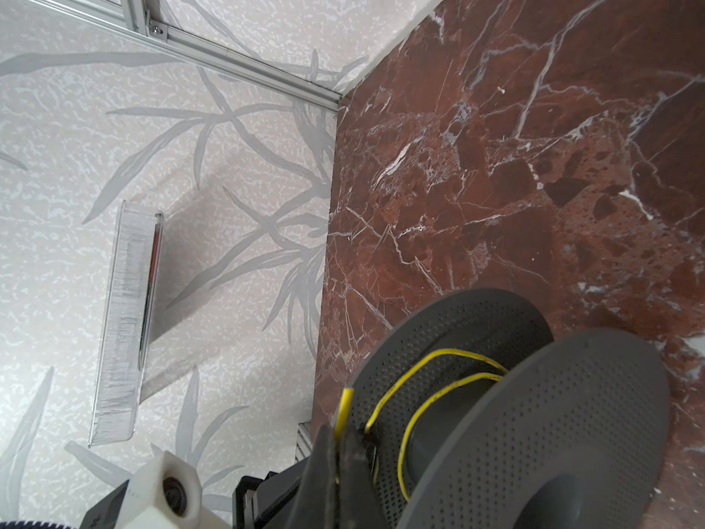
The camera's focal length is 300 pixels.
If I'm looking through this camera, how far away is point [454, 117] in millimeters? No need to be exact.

approx. 374 mm

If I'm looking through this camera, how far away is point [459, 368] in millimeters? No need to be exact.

approx. 186 mm

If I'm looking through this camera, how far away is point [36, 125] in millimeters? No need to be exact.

approx. 457 mm

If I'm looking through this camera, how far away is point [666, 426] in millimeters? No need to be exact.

approx. 182 mm

